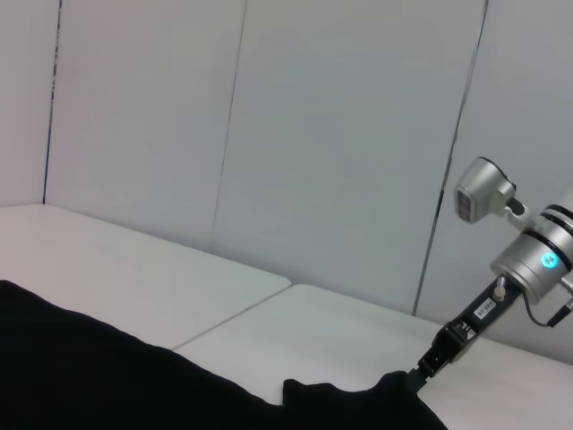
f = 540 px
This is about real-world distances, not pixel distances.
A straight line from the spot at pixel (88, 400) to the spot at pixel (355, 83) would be 61 centimeters long.
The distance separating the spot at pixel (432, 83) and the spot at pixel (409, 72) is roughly 4 centimeters.
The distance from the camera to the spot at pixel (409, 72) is 83 centimeters.
